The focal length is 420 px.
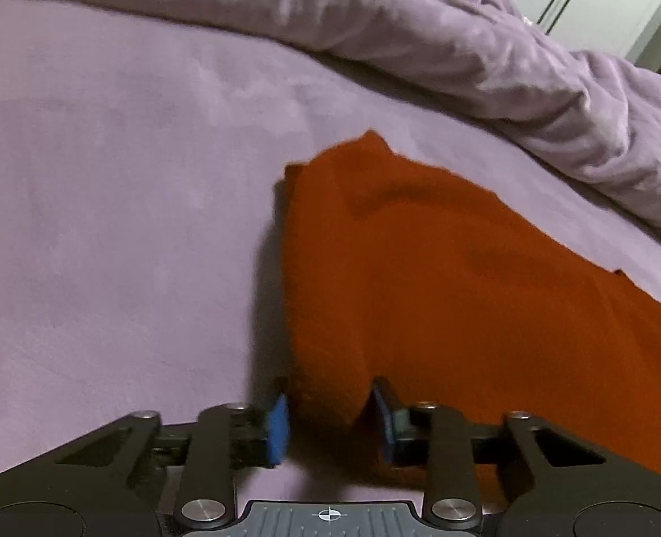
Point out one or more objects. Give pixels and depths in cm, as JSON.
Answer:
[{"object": "red garment", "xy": [468, 296], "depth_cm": 20.8}]

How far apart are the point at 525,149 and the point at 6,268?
22.07 inches

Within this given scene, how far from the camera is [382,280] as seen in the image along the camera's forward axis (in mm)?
198

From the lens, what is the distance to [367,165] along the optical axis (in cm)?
24.9

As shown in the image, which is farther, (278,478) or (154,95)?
(154,95)

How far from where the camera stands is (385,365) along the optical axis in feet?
0.548

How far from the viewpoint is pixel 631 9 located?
1.347 metres

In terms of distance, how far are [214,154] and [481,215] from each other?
182 mm

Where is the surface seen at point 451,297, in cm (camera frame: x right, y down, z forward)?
(6.0, 1.4, 20.4)

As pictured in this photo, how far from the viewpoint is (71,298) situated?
6.23 inches

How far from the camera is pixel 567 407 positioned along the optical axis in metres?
0.182

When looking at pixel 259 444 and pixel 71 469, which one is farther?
pixel 259 444

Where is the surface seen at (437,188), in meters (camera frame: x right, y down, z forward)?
(0.069, -0.052, 0.266)

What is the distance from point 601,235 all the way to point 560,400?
1.112ft

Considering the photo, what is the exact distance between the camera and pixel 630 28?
141.2cm

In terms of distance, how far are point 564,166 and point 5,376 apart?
1.973 feet

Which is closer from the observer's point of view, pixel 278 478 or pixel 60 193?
pixel 278 478

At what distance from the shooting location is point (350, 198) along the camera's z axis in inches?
8.85
